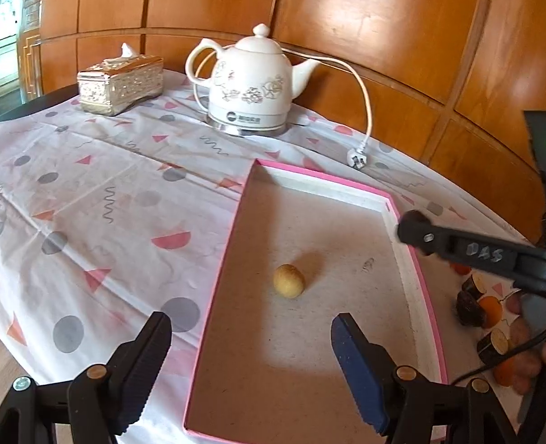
**Given point (105, 182) and point (488, 234), return the one closer to the camera.**
point (105, 182)

**I'd like to know which is nearer the camera: point (219, 371) or point (384, 144).**
point (219, 371)

**Camera distance of point (155, 296)? Roughly is fine.**
8 inches

